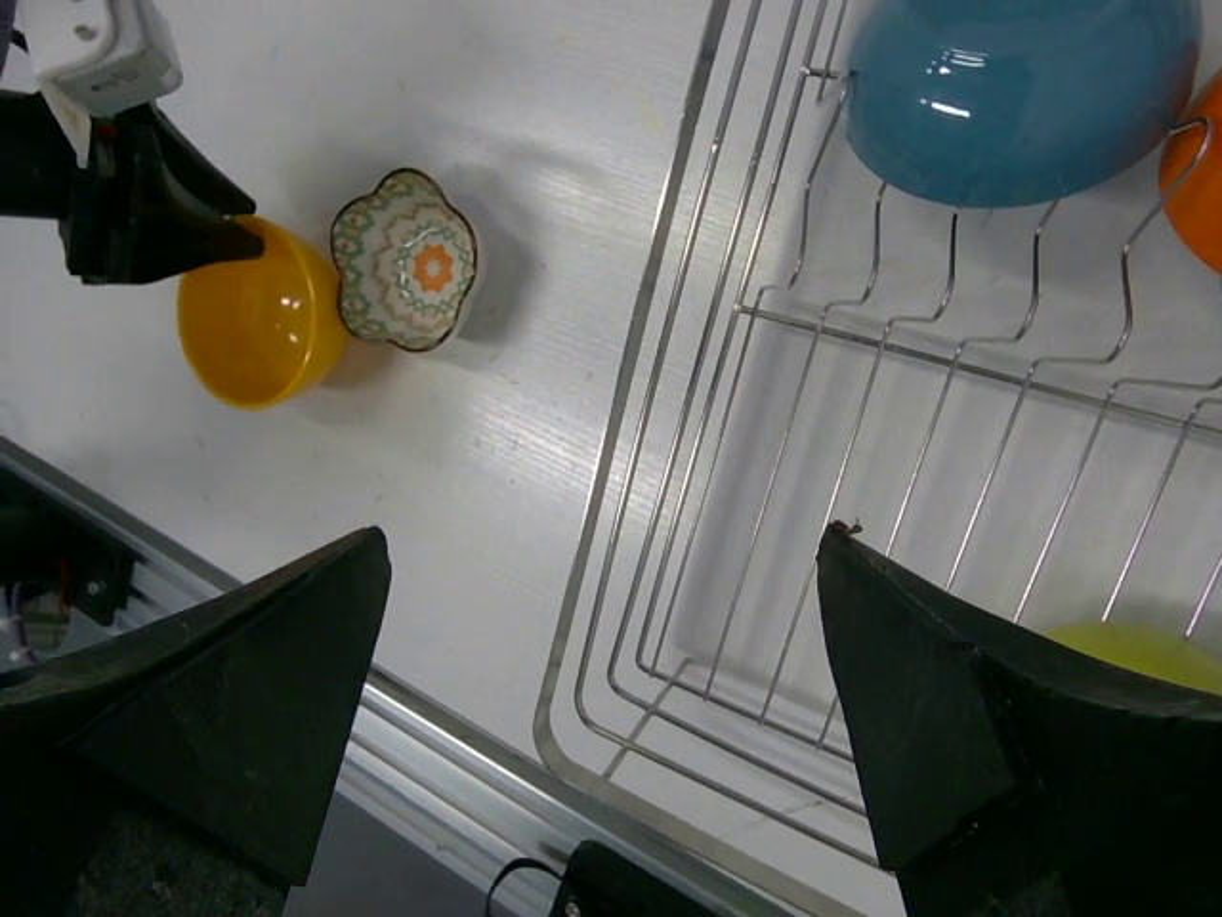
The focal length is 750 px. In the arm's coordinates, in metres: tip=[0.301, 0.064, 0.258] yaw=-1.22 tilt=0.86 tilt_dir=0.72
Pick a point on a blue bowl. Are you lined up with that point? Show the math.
Blue bowl: at (986, 104)
Going straight down, the gripper lands at: (810, 450)
Gap right in the picture ≈ 0.071 m
Gap up in the picture ≈ 0.122 m
Picture right, in the arm's axes = (cos(yaw), sin(yaw)) = (cos(-1.22), sin(-1.22)) = (0.344, -0.939)
Picture up, in the arm's axes = (-sin(yaw), cos(yaw)) = (0.939, 0.344)
Move = gap right × picture right + gap up × picture up = 0.071 × (0.344, -0.939) + 0.122 × (0.939, 0.344) = (0.139, -0.025) m
Goal = tip + move = (0.301, 0.064) + (0.139, -0.025) = (0.440, 0.039) m
Distance to move = √(0.139² + (-0.025)²) = 0.141 m
Lined up (within 0.02 m)? 0.141 ≥ 0.02, so no
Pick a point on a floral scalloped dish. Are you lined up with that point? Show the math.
Floral scalloped dish: at (405, 249)
Going straight down, the gripper lands at: (810, 450)
Gap right in the picture ≈ -0.235 m
Gap up in the picture ≈ 0.114 m
Picture right, in the arm's axes = (cos(yaw), sin(yaw)) = (cos(-1.22), sin(-1.22)) = (0.344, -0.939)
Picture up, in the arm's axes = (-sin(yaw), cos(yaw)) = (0.939, 0.344)
Move = gap right × picture right + gap up × picture up = -0.235 × (0.344, -0.939) + 0.114 × (0.939, 0.344) = (0.026, 0.260) m
Goal = tip + move = (0.301, 0.064) + (0.026, 0.260) = (0.327, 0.324) m
Distance to move = √(0.026² + 0.260²) = 0.261 m
Lined up (within 0.02 m)? 0.261 ≥ 0.02, so no
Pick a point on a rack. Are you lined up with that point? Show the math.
Rack: at (986, 390)
Going straight down, the gripper lands at: (810, 450)
Gap right in the picture ≈ 0.078 m
Gap up in the picture ≈ 0.030 m
Picture right, in the arm's axes = (cos(yaw), sin(yaw)) = (cos(-1.22), sin(-1.22)) = (0.344, -0.939)
Picture up, in the arm's axes = (-sin(yaw), cos(yaw)) = (0.939, 0.344)
Move = gap right × picture right + gap up × picture up = 0.078 × (0.344, -0.939) + 0.030 × (0.939, 0.344) = (0.055, -0.063) m
Goal = tip + move = (0.301, 0.064) + (0.055, -0.063) = (0.356, 0.001) m
Distance to move = √(0.055² + (-0.063)²) = 0.084 m
Lined up (within 0.02 m)? 0.084 ≥ 0.02, so no
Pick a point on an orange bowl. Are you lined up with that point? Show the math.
Orange bowl: at (260, 329)
Going straight down, the gripper lands at: (810, 450)
Gap right in the picture ≈ -0.338 m
Gap up in the picture ≈ 0.069 m
Picture right, in the arm's axes = (cos(yaw), sin(yaw)) = (cos(-1.22), sin(-1.22)) = (0.344, -0.939)
Picture up, in the arm's axes = (-sin(yaw), cos(yaw)) = (0.939, 0.344)
Move = gap right × picture right + gap up × picture up = -0.338 × (0.344, -0.939) + 0.069 × (0.939, 0.344) = (-0.051, 0.341) m
Goal = tip + move = (0.301, 0.064) + (-0.051, 0.341) = (0.250, 0.405) m
Distance to move = √((-0.051)² + 0.341²) = 0.345 m
Lined up (within 0.02 m)? 0.345 ≥ 0.02, so no
